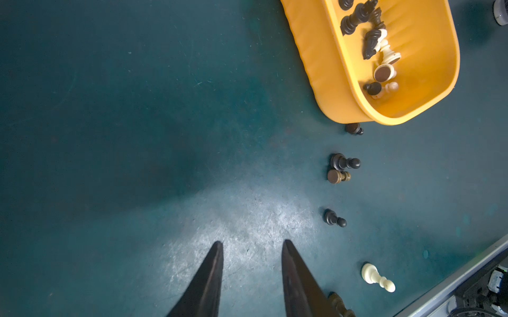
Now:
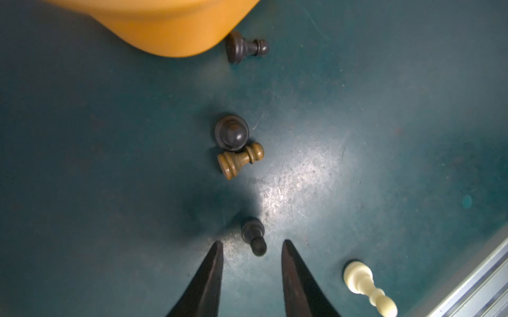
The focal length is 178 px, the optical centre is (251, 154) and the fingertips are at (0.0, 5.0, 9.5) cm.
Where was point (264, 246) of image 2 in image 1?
[344, 224]
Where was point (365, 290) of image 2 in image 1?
[376, 279]
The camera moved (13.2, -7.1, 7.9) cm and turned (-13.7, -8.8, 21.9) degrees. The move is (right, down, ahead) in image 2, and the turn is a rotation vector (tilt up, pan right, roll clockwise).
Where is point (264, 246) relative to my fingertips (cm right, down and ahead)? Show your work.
Same point in image 1: (344, 224)
Lens distortion: small
Corrected for the turn = (344, 224) rotated by (13.7, 8.8, -21.9) degrees = (390, 137)
Shift in x = 390 - 264 = 126 px
Pixels from centre = 390 - 251 = 139 px
Depth = (focal length · move right - pixels from centre · move ahead) / shift = (178 · 13.2 - 139 · 7.9) / 126 = (2349.6 - 1098.1) / 126 = 1251.5 / 126 = 9.9 cm
Right of the camera ≈ 0.7 cm
Down from the camera ≈ 4.8 cm
Offset = (right, down, depth) - fingertips = (0.7, 4.8, 9.9) - (0.0, 5.0, 9.5) = (0.7, -0.2, 0.4) cm
Between the fingers? yes
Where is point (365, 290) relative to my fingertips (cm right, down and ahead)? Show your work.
Same point in image 1: (376, 279)
Lens distortion: small
Corrected for the turn = (376, 279) rotated by (13.7, 8.8, -21.9) degrees = (438, 177)
Shift in y = 177 - 290 = -113 px
Pixels from centre = 177 - 154 = 23 px
Depth = (focal length · move down - pixels from centre · move ahead) / shift = (178 · (-7.1) - 23 · 7.9) / (-113) = (-1263.8 - 181.7) / (-113) = -1445.5 / (-113) = 12.8 cm
Right of the camera ≈ 8.2 cm
Down from the camera ≈ 9.2 cm
Offset = (right, down, depth) - fingertips = (8.2, 9.2, 12.8) - (0.0, 5.0, 9.5) = (8.2, 4.2, 3.3) cm
Between the fingers? no
